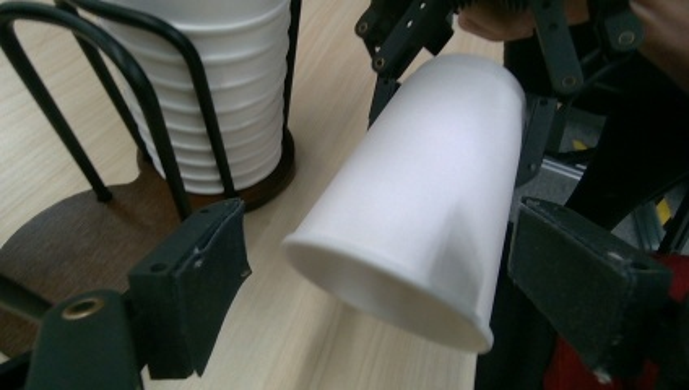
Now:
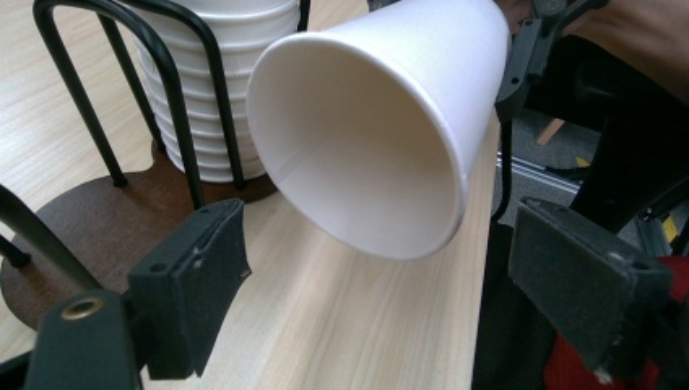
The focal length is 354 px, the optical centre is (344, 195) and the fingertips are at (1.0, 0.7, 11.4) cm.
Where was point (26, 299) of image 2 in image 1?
[7, 331]
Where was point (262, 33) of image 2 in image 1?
[249, 43]
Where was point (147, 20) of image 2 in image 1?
[119, 36]
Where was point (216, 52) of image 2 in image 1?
[199, 66]
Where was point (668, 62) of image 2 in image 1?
[682, 55]
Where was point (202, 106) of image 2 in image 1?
[186, 119]
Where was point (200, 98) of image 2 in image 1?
[184, 111]
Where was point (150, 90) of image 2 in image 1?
[130, 100]
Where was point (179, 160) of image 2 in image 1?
[163, 171]
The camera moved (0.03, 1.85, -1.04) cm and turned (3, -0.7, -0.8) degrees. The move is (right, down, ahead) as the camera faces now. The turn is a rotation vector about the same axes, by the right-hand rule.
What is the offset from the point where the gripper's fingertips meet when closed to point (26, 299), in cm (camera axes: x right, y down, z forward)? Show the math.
Same point in image 1: (7, 331)
Lens distortion: small
Without the rotation = (7, 331) rotated by (-3, 0.7, 0.8) degrees = (6, 346)
Disparity in y = 346 − 299 = 47 px
Pixels from centre = 346 − 195 = 151 px
Depth = (focal length × move down − pixels from centre × move ahead) ÷ disparity = (354 × 1.85 − 151 × (-1.04)) ÷ 47 = (654.9 − (-157.04)) ÷ 47 = 811.94 ÷ 47 = 17.3 cm
Right of the camera ≈ -15.7 cm
Down from the camera ≈ 5.2 cm
From the fingertips = (right, down, depth) − fingertips = (-15.7, 5.2, 17.3) − (1.0, 0.7, 11.4) = (-16.7, 4.5, 5.9) cm
Is that point where the fingertips would close? no
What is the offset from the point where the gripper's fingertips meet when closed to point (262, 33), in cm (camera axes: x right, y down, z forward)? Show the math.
Same point in image 1: (249, 43)
Lens distortion: small
Without the rotation = (249, 43) rotated by (-3, 0.7, 0.8) degrees = (257, 64)
Disparity in y = 64 − 33 = 31 px
Pixels from centre = 64 − 195 = -131 px
Depth = (focal length × move down − pixels from centre × move ahead) ÷ disparity = (354 × 1.85 − (-131) × (-1.04)) ÷ 31 = (654.9 − 136.24) ÷ 31 = 518.66 ÷ 31 = 16.7 cm
Right of the camera = (x − centre x) × depth ÷ focal length = (262 − 344) × 16.7 ÷ 354 = -3.9 cm
Down from the camera = (y − centre y) × depth ÷ focal length = (33 − 195) × 16.7 ÷ 354 = -7.6 cm
From the fingertips = (right, down, depth) − fingertips = (-3.9, -7.6, 16.7) − (1.0, 0.7, 11.4) = (-4.9, -8.3, 5.3) cm
Is that point where the fingertips would close? no
